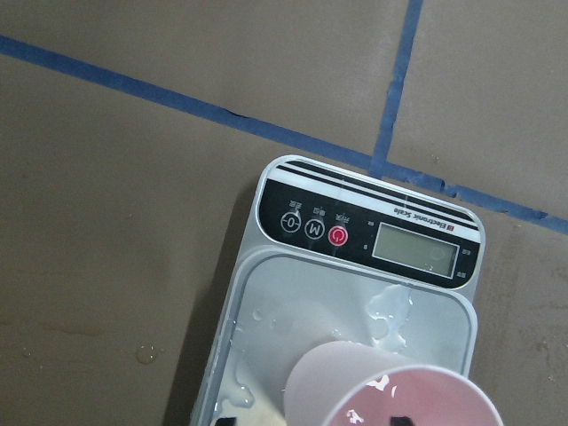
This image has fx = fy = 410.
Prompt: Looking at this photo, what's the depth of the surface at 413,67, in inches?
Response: The estimated depth of the surface at 413,67 from the camera is 10.8 in.

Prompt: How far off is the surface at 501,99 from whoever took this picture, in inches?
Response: The distance from the camera to the surface at 501,99 comes out to 11.3 in.

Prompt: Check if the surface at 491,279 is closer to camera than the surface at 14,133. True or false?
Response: false

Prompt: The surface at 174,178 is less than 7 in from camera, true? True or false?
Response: false

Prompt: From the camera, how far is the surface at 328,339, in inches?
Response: Along the camera's viewing axis, the surface at 328,339 is 9.4 in out.

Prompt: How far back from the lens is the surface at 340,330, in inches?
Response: Judging by eye, the surface at 340,330 is 9.5 in from the camera.

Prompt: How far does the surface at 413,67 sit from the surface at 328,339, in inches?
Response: The surface at 328,339 and the surface at 413,67 sit about 7.2 in from each other.

